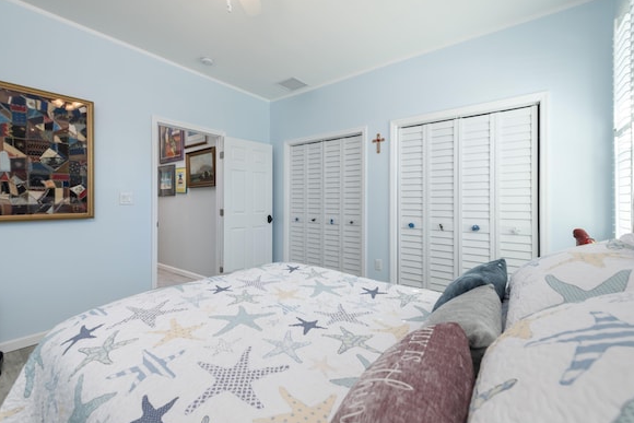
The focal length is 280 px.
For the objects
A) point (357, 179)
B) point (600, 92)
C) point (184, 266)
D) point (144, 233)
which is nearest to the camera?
point (600, 92)

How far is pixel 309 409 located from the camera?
667 mm

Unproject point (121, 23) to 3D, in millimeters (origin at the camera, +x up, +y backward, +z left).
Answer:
(1689, -2457, 1757)

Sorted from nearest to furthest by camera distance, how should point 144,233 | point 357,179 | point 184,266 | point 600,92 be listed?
point 600,92
point 144,233
point 357,179
point 184,266

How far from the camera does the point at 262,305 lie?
133 cm

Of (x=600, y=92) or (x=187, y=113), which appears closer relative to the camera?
(x=600, y=92)

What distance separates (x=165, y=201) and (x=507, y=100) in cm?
511

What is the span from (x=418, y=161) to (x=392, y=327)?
234 centimetres

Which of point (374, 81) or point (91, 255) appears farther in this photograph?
point (374, 81)

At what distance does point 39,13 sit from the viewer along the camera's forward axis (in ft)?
7.45

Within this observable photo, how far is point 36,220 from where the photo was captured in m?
2.26

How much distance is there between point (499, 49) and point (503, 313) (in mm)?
2618

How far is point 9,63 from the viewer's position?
2.15m

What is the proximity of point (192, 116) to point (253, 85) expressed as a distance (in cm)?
93

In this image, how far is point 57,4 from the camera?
2215 mm

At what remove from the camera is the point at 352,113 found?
3504 mm

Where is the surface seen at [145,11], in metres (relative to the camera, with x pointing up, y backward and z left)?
(1.68, -2.31, 1.44)

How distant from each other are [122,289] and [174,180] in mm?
2413

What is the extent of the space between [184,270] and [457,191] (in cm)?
413

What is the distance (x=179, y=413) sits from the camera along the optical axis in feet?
2.12

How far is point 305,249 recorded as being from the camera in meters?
3.96

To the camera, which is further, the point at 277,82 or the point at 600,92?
the point at 277,82

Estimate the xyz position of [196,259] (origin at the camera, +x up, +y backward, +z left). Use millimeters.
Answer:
(-760, -4364, 1919)
